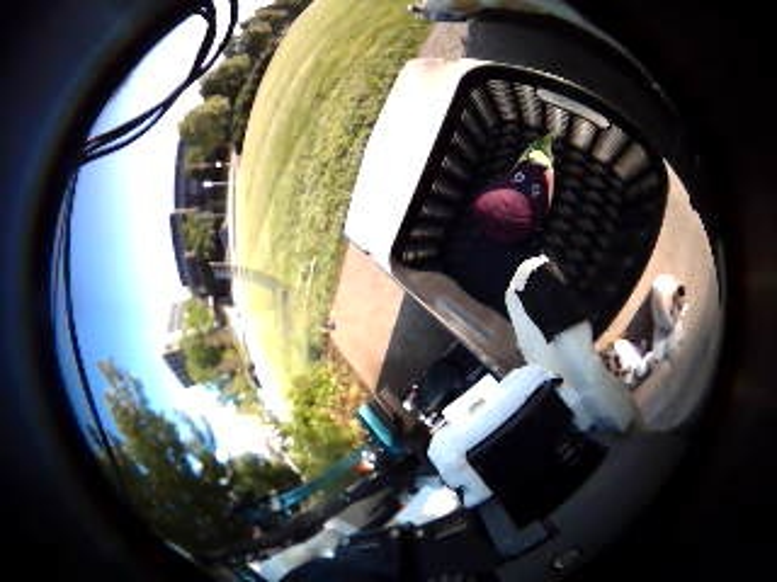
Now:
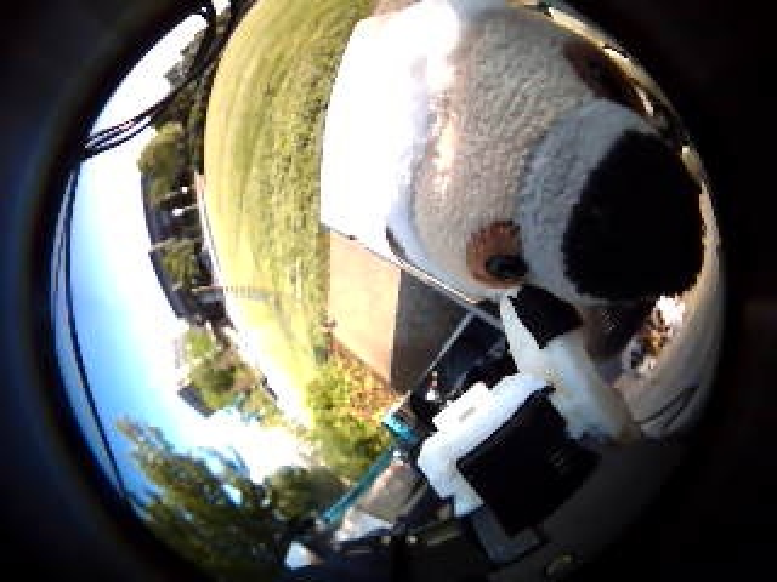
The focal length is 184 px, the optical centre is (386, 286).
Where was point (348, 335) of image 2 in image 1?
[344, 340]
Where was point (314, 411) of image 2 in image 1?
[294, 404]
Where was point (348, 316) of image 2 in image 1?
[348, 322]
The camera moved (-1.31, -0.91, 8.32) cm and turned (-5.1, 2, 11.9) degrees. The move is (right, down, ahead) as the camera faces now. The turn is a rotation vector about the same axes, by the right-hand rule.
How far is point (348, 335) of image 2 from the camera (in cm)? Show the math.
Match in image 1: (344, 340)
Lens distortion: small
With the camera's turn undone = (344, 340) rotated by (5.1, -2, -11.9) degrees = (349, 331)
Shift in y = 331 - 335 = -4 px, too small to triangulate
Estimated depth ~ 183.6 cm
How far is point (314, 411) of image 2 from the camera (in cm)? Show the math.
Match in image 1: (294, 404)
Lens distortion: too large to triangulate
Estimated depth ~ 163.2 cm
